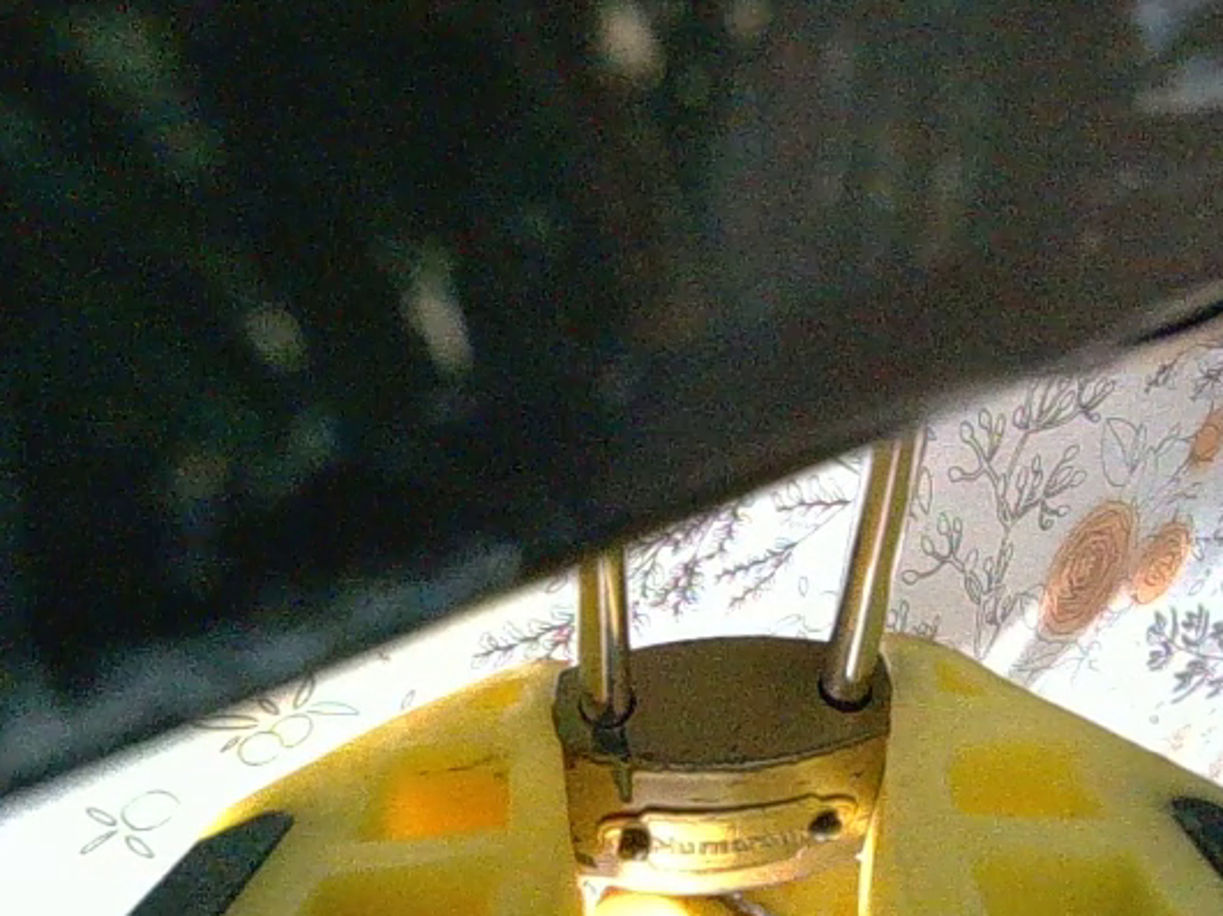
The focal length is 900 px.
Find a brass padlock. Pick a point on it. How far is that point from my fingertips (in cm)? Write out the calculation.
Where the fingertips would meet: at (731, 694), depth ~ 9.4 cm
Brass padlock: at (723, 757), depth ~ 7.8 cm
Forward = object depth - fingertip depth = 7.8 - 9.4 = -1.6 cm
Right of the fingertips ~ -0.1 cm
Down from the fingertips ~ 0.0 cm
Straight-line distance = sqrt(forward**2 + right**2 + down**2) = sqrt((-1.6)**2 + (-0.1)**2 + 0.0**2) = 1.6 cm
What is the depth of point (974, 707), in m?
0.08
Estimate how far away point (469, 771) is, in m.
0.07
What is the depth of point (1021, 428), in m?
0.19
